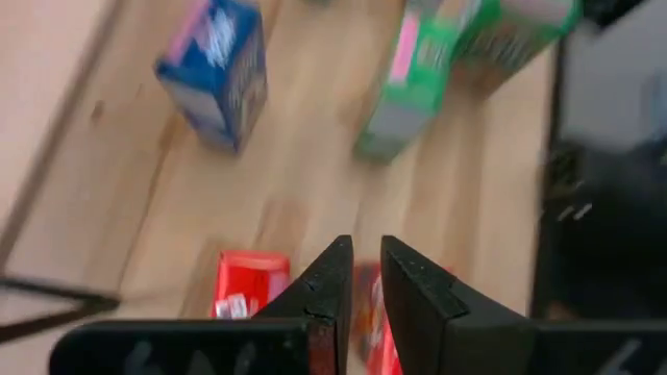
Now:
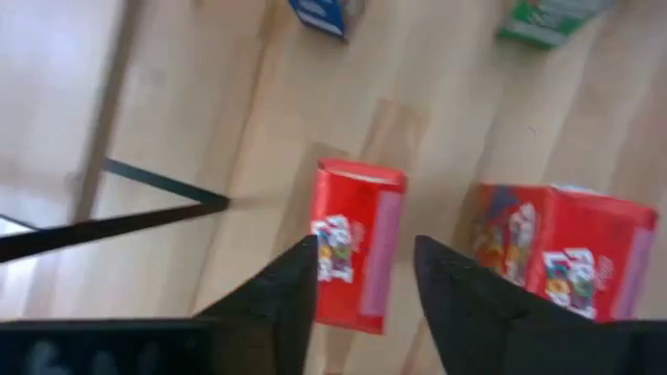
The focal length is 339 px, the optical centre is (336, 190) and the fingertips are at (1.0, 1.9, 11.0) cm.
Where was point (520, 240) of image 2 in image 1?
[378, 305]
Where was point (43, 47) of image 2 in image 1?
out of view
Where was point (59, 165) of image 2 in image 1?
out of view
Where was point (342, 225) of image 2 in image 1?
[240, 303]
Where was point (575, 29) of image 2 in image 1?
[402, 148]
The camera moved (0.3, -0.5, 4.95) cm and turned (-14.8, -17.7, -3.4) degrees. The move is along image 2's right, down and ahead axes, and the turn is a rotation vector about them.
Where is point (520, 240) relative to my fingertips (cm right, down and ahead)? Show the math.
Match in image 1: (378, 305)
Lens distortion: small
With the camera's turn undone = (378, 305) rotated by (14.8, 17.7, 3.4) degrees = (482, 224)
Disparity in x = 482 - 520 = -38 px
Pixels from centre = 482 - 336 = 146 px
Depth = (focal length * move right - pixels from centre * move ahead) / disparity = (339 * 0.3 - 146 * 4.95) / (-38) = (101.7 - 722.7) / (-38) = -621 / (-38) = 16.3 cm
Right of the camera = (x - centre x) * depth / focal length = (520 - 336) * 16.3 / 339 = 8.8 cm
Down from the camera = (y - centre y) * depth / focal length = (240 - 190) * 16.3 / 339 = 2.4 cm
Offset = (right, down, depth) - fingertips = (8.8, 2.4, 16.3) - (1.0, 1.9, 11.0) = (7.8, 0.5, 5.3) cm
Would the fingertips close on that exact spot? no
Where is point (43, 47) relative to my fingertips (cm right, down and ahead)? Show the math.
Match in image 1: out of view, so can't triangulate
Depth by eye: about 14.0 cm
Right of the camera: about -12.3 cm
Down from the camera: about -6.0 cm
Offset = (right, down, depth) - fingertips = (-12.3, -6.0, 14.0) - (1.0, 1.9, 11.0) = (-13.3, -7.9, 3.0) cm
Would the fingertips close on that exact spot? no
